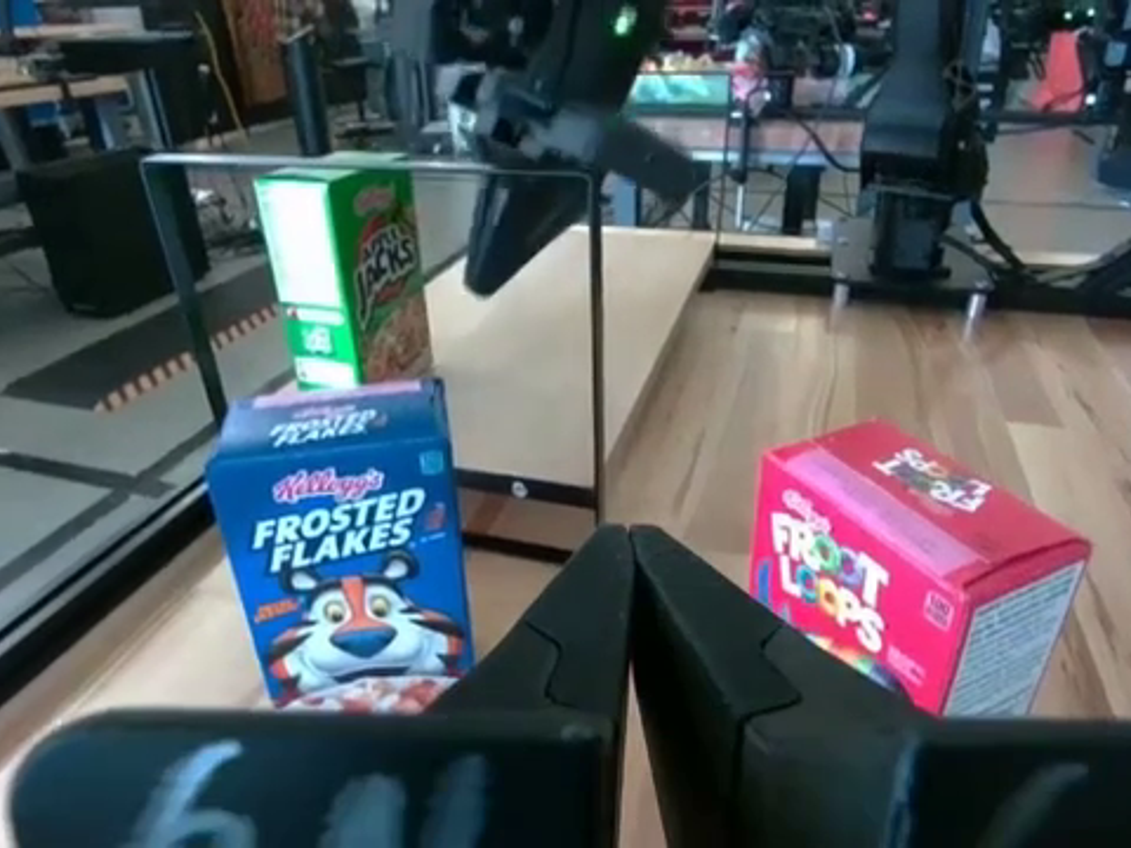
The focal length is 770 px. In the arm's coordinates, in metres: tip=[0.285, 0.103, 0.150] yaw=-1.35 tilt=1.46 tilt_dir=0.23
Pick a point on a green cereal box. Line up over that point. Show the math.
Green cereal box: pixel (347, 269)
Where the gripper would land: below the picture
Gap right in the picture ~ -0.119 m
Gap up in the picture ~ 0.277 m
Picture right, in the arm's axes = (cos(yaw), sin(yaw)) = (cos(-1.35), sin(-1.35)) = (0.219, -0.976)
Picture up, in the arm's axes = (-sin(yaw), cos(yaw)) = (0.976, 0.219)
Move = gap right * picture right + gap up * picture up = -0.119 * (0.219, -0.976) + 0.277 * (0.976, 0.219) = (0.244, 0.177) m
Goal = tip + move = (0.285, 0.103) + (0.244, 0.177) = (0.529, 0.280) m
Distance to move = sqrt(0.244**2 + 0.177**2) = 0.301 m
Already lined up (within 0.02 m)? 0.301 >= 0.02, so no
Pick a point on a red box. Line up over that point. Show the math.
Red box: pixel (915, 566)
Where the gripper would land: below the picture
Gap right in the picture ~ 0.069 m
Gap up in the picture ~ 0.054 m
Picture right, in the arm's axes = (cos(yaw), sin(yaw)) = (cos(-1.35), sin(-1.35)) = (0.219, -0.976)
Picture up, in the arm's axes = (-sin(yaw), cos(yaw)) = (0.976, 0.219)
Move = gap right * picture right + gap up * picture up = 0.069 * (0.219, -0.976) + 0.054 * (0.976, 0.219) = (0.068, -0.056) m
Goal = tip + move = (0.285, 0.103) + (0.068, -0.056) = (0.353, 0.047) m
Distance to move = sqrt(0.068**2 + (-0.056)**2) = 0.088 m
Already lined up (within 0.02 m)? 0.088 >= 0.02, so no
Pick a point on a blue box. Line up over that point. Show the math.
Blue box: pixel (347, 542)
Where the gripper would land: below the picture
Gap right in the picture ~ -0.082 m
Gap up in the picture ~ 0.108 m
Picture right, in the arm's axes = (cos(yaw), sin(yaw)) = (cos(-1.35), sin(-1.35)) = (0.219, -0.976)
Picture up, in the arm's axes = (-sin(yaw), cos(yaw)) = (0.976, 0.219)
Move = gap right * picture right + gap up * picture up = -0.082 * (0.219, -0.976) + 0.108 * (0.976, 0.219) = (0.087, 0.104) m
Goal = tip + move = (0.285, 0.103) + (0.087, 0.104) = (0.372, 0.207) m
Distance to move = sqrt(0.087**2 + 0.104**2) = 0.136 m
Already lined up (within 0.02 m)? 0.136 >= 0.02, so no
